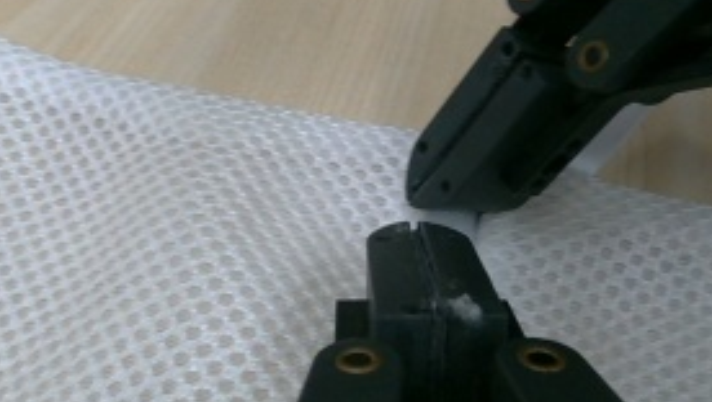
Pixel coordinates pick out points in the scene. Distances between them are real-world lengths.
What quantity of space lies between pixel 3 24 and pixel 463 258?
0.491 feet

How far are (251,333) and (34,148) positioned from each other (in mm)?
76

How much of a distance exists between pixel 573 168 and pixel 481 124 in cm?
4.3

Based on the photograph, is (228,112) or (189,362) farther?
(228,112)

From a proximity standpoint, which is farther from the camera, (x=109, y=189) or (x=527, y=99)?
(x=109, y=189)

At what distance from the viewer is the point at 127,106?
14.4cm

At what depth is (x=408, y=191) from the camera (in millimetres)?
114

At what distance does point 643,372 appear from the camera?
4.17 inches

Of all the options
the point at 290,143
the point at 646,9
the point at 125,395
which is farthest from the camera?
the point at 290,143

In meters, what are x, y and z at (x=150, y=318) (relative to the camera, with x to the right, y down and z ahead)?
(-0.043, 0.025, 0.118)

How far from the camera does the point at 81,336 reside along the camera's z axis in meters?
0.117

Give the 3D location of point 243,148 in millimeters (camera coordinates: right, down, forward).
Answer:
(-28, -13, 139)

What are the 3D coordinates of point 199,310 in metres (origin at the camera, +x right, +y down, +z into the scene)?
(-0.033, 0.023, 0.118)

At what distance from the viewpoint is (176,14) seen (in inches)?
6.54

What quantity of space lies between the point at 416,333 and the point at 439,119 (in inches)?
2.24

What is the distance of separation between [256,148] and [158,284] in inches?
1.58

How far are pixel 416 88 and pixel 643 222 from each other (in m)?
0.068

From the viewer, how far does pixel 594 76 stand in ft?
0.289

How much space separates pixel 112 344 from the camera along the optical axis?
116mm

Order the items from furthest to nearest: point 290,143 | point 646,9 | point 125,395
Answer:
point 290,143 > point 125,395 > point 646,9

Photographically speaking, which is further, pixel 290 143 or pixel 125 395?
pixel 290 143

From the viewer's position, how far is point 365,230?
0.399ft

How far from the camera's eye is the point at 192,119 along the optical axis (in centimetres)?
14.3
